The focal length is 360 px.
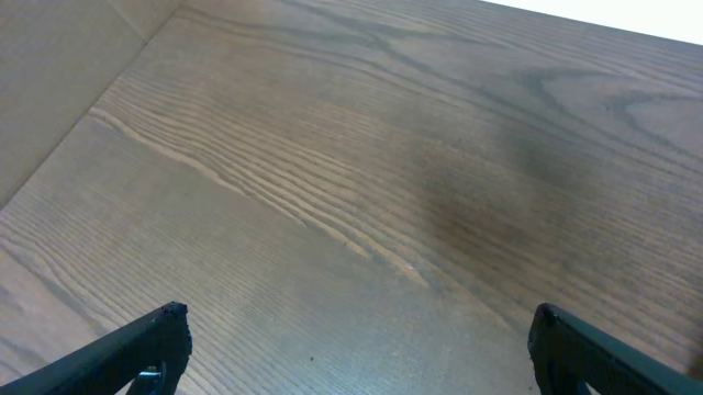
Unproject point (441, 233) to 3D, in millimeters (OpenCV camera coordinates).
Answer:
(82, 33, 335)

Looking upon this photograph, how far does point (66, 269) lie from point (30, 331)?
0.068 meters

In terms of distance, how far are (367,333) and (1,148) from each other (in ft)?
1.614

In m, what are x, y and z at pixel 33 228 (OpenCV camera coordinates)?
(-0.387, 0.037, 0.426)

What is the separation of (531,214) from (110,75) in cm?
56.9

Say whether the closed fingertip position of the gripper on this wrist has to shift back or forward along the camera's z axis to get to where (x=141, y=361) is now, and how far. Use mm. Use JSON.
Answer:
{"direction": "back", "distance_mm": 17}

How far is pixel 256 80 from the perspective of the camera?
1.488ft

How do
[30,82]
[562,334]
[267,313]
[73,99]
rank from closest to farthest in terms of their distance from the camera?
[562,334] → [267,313] → [30,82] → [73,99]

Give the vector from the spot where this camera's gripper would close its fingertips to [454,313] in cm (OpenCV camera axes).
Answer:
(8.7, 6.5, 21.2)

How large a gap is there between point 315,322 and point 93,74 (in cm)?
45.6

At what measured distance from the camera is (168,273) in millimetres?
371

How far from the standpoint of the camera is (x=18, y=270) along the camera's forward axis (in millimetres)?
407

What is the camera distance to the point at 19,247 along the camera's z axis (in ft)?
1.377

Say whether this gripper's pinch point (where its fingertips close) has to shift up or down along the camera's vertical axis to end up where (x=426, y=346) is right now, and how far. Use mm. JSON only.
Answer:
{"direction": "down", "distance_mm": 91}

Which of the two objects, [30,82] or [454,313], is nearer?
[454,313]

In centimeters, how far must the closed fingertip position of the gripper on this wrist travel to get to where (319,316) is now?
24.5

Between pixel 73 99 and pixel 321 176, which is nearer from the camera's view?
pixel 321 176

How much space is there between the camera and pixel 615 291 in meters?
0.291

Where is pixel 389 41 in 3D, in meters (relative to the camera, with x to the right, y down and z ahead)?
(0.044, -0.195, 0.439)

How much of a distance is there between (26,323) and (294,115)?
0.367 metres

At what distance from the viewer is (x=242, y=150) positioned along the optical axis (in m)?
0.415

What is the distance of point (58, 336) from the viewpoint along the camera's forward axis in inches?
14.41

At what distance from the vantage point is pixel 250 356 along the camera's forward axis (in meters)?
0.324

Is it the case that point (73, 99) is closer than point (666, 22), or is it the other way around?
point (666, 22)

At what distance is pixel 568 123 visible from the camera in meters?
0.354

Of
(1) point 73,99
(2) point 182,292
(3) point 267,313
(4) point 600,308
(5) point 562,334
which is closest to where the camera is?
(5) point 562,334

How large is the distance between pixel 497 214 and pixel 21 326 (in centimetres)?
50.6
